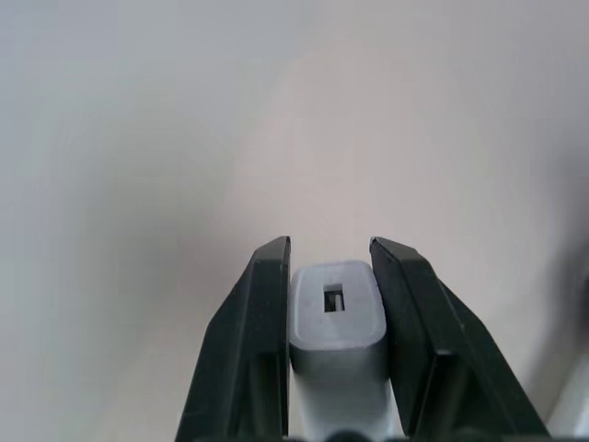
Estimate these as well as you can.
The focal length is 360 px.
Operator: How do the point at x=540, y=357 and the point at x=393, y=256 compare, which is closer to the camera?
A: the point at x=540, y=357 B: the point at x=393, y=256
Robot: B
Operator: Of the point at x=346, y=361 and the point at x=559, y=324, which one is farther from the camera?
A: the point at x=559, y=324 B: the point at x=346, y=361
Robot: A
Operator: How far would I have to move to get from the white charger near x=334, y=319 to the point at x=362, y=272 in a straight line?
A: 0.7 inches B: 1.3 inches
Robot: A
Operator: From where this photo was taken, how far away is the white charger near x=334, y=319?
A: 1.8 inches B: 3.1 inches
Robot: B
Operator: The point at x=399, y=285 — depth?
A: 4.2 inches B: 2.1 inches C: 3.0 inches
Robot: C
